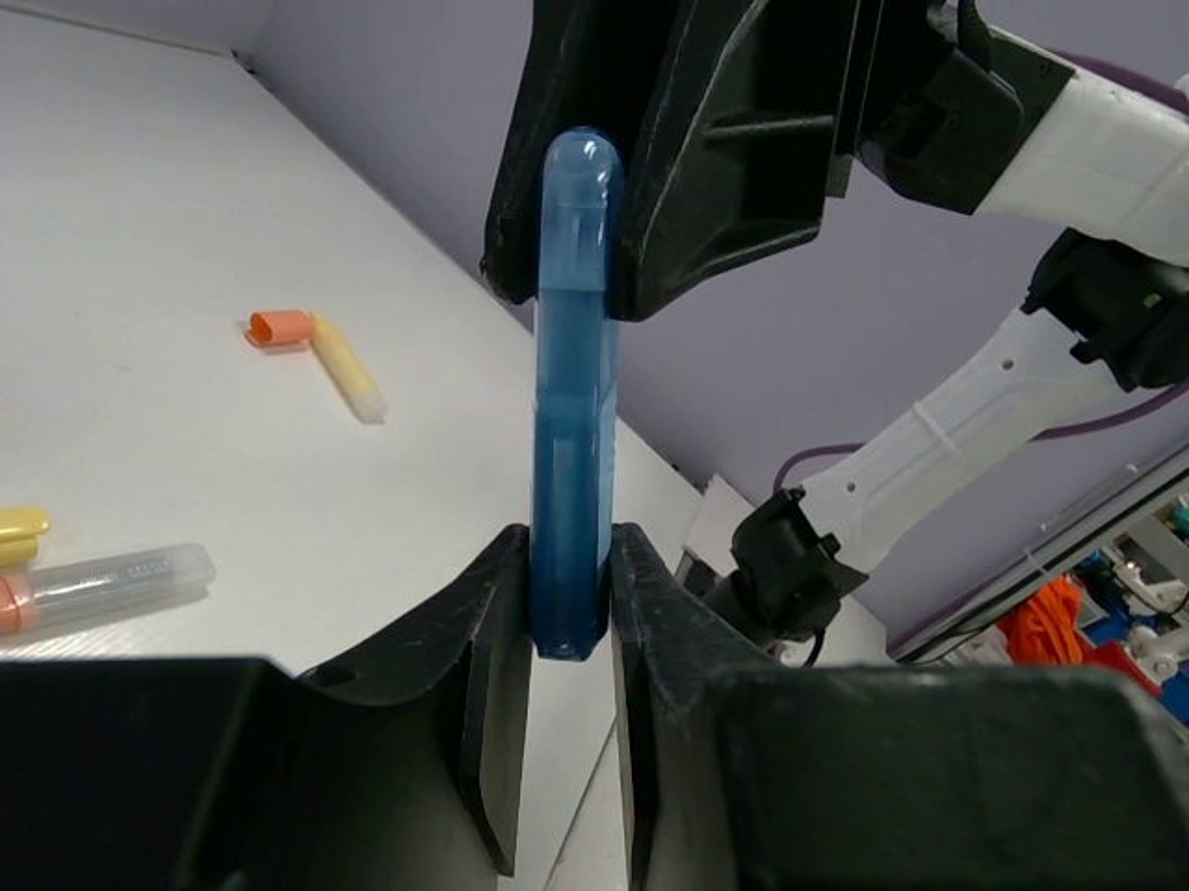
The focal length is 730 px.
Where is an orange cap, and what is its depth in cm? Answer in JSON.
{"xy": [283, 325], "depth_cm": 48.9}
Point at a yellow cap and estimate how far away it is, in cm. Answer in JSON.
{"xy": [23, 524], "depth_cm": 28.9}
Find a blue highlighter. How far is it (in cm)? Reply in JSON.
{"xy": [584, 171], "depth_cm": 10.7}
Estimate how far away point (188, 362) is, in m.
0.43
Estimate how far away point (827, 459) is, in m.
0.80
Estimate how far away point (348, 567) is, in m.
0.40
